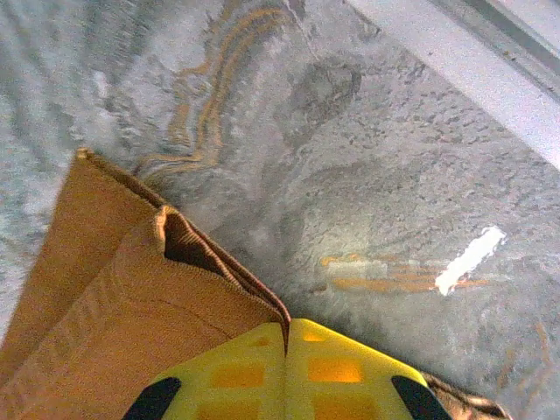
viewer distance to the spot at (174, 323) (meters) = 0.11
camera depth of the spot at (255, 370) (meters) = 0.07
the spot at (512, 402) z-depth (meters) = 0.12
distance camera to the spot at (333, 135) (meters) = 0.10
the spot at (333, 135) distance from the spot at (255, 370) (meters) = 0.07
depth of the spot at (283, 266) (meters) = 0.12
